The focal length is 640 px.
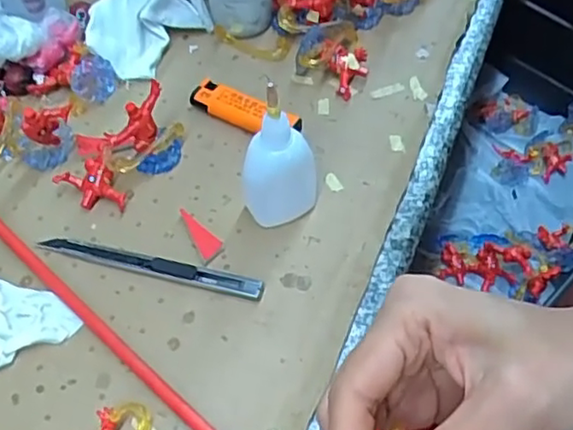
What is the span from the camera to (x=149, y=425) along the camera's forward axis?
32.7 centimetres

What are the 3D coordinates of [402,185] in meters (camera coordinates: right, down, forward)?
(0.076, -0.020, 0.418)

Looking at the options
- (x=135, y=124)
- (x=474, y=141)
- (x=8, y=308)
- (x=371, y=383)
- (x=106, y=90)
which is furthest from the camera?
(x=474, y=141)

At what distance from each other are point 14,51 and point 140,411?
10.93 inches

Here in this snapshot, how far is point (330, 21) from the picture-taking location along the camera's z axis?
0.480 m

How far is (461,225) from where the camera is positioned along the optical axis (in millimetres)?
688

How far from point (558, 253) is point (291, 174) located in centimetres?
40.5

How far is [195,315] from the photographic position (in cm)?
36.1

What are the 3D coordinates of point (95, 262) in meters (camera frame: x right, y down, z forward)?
(-0.115, 0.029, 0.384)

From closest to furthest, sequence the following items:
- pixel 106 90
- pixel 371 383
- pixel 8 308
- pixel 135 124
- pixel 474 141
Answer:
pixel 371 383 < pixel 8 308 < pixel 135 124 < pixel 106 90 < pixel 474 141

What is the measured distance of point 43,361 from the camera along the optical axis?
34.9 centimetres

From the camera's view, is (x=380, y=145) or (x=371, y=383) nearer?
(x=371, y=383)

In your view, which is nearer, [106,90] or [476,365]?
[476,365]

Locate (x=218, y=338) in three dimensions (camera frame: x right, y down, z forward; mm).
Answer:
(-38, 68, 354)

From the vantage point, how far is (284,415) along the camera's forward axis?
1.087ft

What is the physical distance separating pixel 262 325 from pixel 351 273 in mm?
62

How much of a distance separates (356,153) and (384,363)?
0.228 m

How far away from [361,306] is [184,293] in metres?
0.103

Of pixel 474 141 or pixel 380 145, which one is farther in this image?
pixel 474 141

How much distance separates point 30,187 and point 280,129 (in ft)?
0.603

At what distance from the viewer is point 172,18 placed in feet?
1.634

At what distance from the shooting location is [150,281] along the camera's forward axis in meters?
0.373

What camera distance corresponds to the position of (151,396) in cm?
33.4
